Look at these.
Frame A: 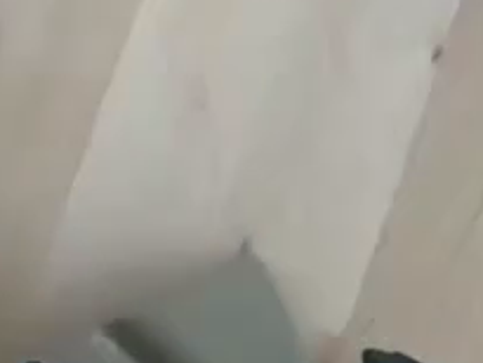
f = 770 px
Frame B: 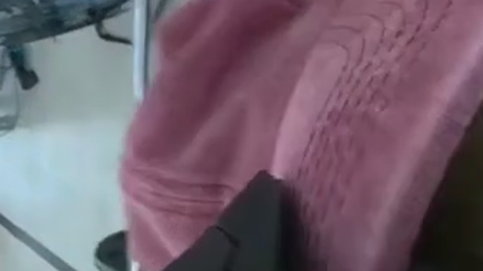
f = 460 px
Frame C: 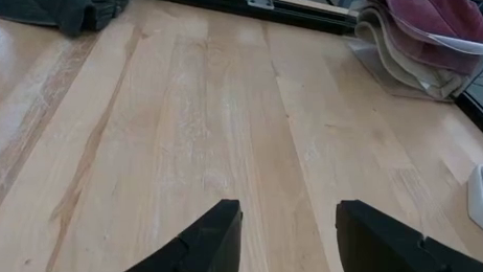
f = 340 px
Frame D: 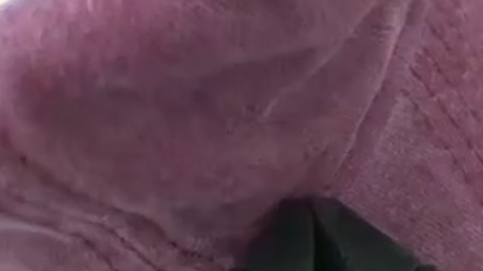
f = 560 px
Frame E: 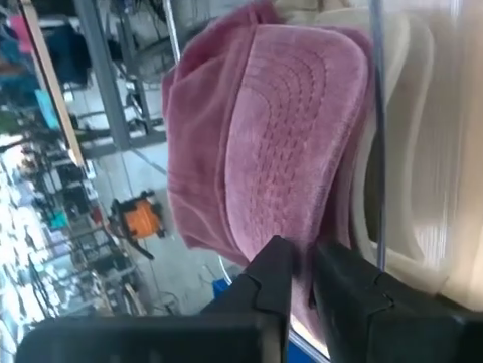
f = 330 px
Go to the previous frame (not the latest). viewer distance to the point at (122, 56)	0.088 m
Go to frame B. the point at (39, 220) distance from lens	2.443 m
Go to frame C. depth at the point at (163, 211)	0.261 m
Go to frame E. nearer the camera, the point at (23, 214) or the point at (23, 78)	The point at (23, 78)
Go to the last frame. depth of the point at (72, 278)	4.451 m
